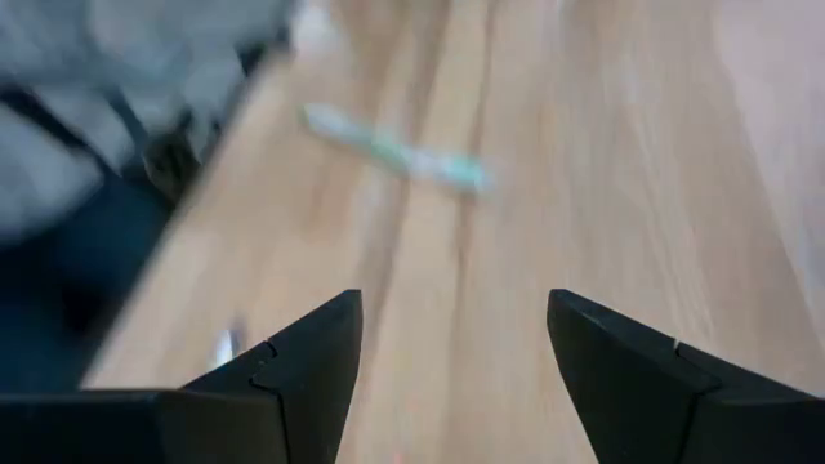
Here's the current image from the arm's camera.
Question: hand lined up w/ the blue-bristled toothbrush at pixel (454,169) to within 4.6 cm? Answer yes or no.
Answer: yes

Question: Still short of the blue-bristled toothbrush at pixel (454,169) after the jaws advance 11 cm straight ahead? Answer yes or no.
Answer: yes

